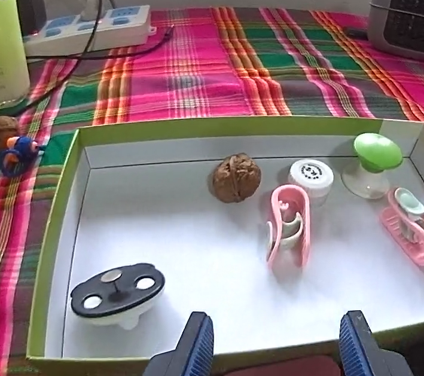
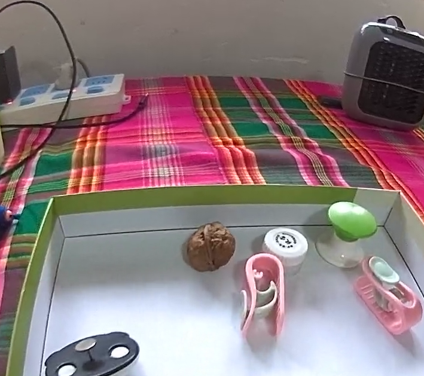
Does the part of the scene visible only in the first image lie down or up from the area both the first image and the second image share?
down
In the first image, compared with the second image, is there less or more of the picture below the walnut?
more
